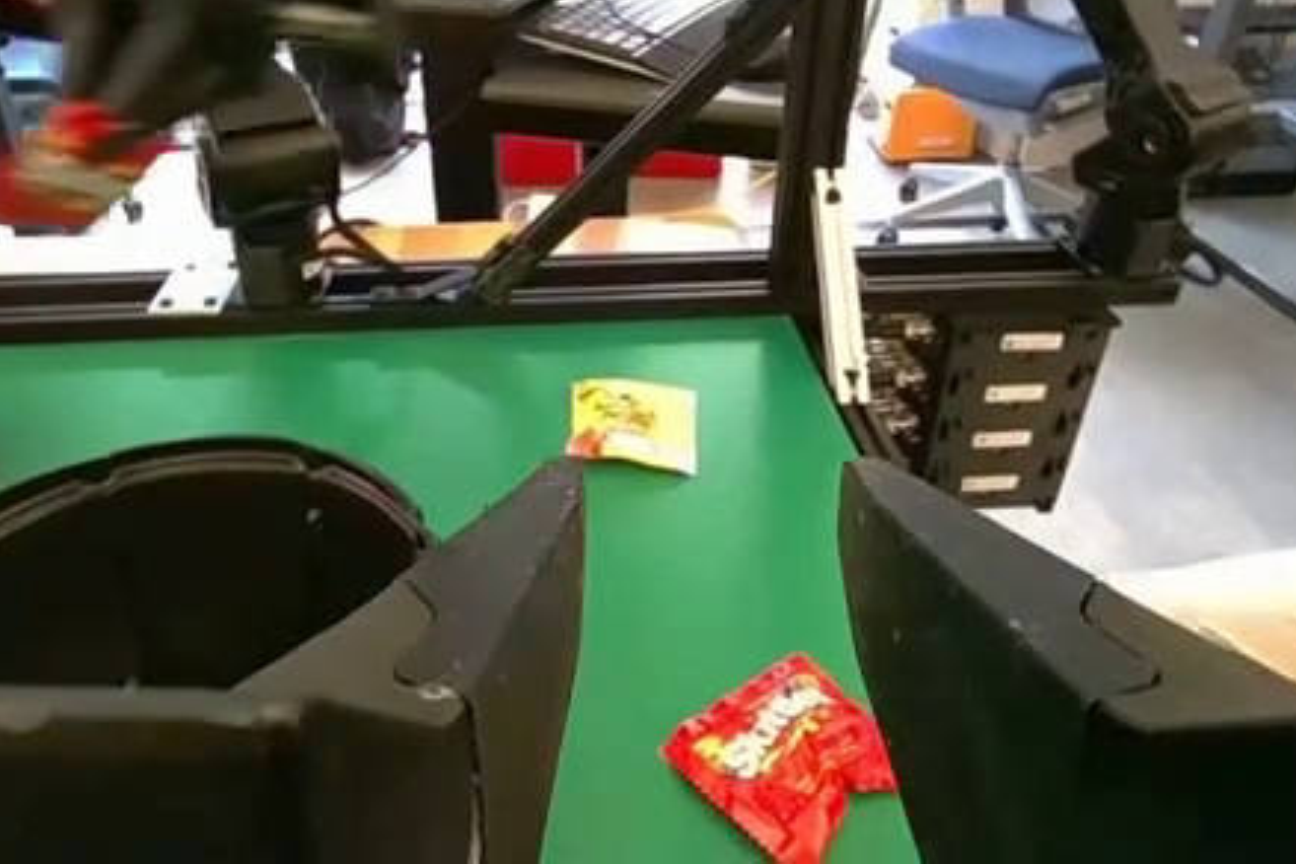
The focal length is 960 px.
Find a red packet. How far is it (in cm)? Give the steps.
Position in the image: (776, 750)
Edge pixels: (726, 695), (841, 810)
Span in the image = sqrt((841 - 726)^2 + (810 - 695)^2) = 163 px
Real span: about 6.0 cm
Distance from the camera = focal length * real span / span in the image = 960 * 6.0 / 163 = 35.3 cm
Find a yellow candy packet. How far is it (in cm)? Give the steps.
Position in the image: (631, 418)
Edge pixels: (571, 413), (694, 433)
Span in the image = sqrt((694 - 571)^2 + (433 - 413)^2) = 125 px
Real span: about 7.1 cm
Distance from the camera = focal length * real span / span in the image = 960 * 7.1 / 125 = 54.5 cm
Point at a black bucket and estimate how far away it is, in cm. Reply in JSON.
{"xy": [173, 557], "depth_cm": 34.1}
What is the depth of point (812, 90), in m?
0.591
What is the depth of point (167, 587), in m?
0.344
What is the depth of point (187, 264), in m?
0.702
